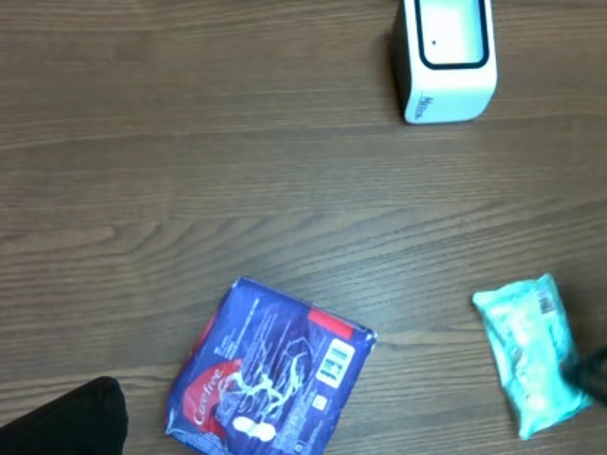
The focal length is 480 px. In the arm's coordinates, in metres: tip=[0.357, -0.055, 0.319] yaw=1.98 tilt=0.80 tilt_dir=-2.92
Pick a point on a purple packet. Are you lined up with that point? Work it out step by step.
Purple packet: pixel (268, 375)
Going straight down, the gripper lands at: (294, 399)
Error right in the picture ≈ -0.020 m
Error up in the picture ≈ 0.016 m
Picture right, in the arm's axes = (cos(yaw), sin(yaw)) = (cos(1.98), sin(1.98)) = (-0.398, 0.917)
Picture up, in the arm's axes = (-sin(yaw), cos(yaw)) = (-0.917, -0.398)
Move = error right × picture right + error up × picture up = -0.020 × (-0.398, 0.917) + 0.016 × (-0.917, -0.398) = (-0.007, -0.025) m
Goal = tip + move = (0.357, -0.055) + (-0.007, -0.025) = (0.350, -0.080) m
Distance to move = √((-0.007)² + (-0.025)²) = 0.026 m
Lined up (within 0.02 m)? 0.026 ≥ 0.02, so no
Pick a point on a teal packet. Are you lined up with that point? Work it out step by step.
Teal packet: pixel (521, 309)
Going straight down, the gripper lands at: (294, 399)
Error right in the picture ≈ 0.210 m
Error up in the picture ≈ 0.081 m
Picture right, in the arm's axes = (cos(yaw), sin(yaw)) = (cos(1.98), sin(1.98)) = (-0.398, 0.917)
Picture up, in the arm's axes = (-sin(yaw), cos(yaw)) = (-0.917, -0.398)
Move = error right × picture right + error up × picture up = 0.210 × (-0.398, 0.917) + 0.081 × (-0.917, -0.398) = (-0.158, 0.160) m
Goal = tip + move = (0.357, -0.055) + (-0.158, 0.160) = (0.199, 0.105) m
Distance to move = √((-0.158)² + 0.160²) = 0.225 m
Lined up (within 0.02 m)? 0.225 ≥ 0.02, so no
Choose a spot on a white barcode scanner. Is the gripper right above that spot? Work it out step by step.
White barcode scanner: pixel (443, 54)
Going straight down, the gripper lands at: (294, 399)
Error right in the picture ≈ 0.122 m
Error up in the picture ≈ 0.310 m
Picture right, in the arm's axes = (cos(yaw), sin(yaw)) = (cos(1.98), sin(1.98)) = (-0.398, 0.917)
Picture up, in the arm's axes = (-sin(yaw), cos(yaw)) = (-0.917, -0.398)
Move = error right × picture right + error up × picture up = 0.122 × (-0.398, 0.917) + 0.310 × (-0.917, -0.398) = (-0.333, -0.012) m
Goal = tip + move = (0.357, -0.055) + (-0.333, -0.012) = (0.024, -0.067) m
Distance to move = √((-0.333)² + (-0.012)²) = 0.333 m
Lined up (within 0.02 m)? 0.333 ≥ 0.02, so no
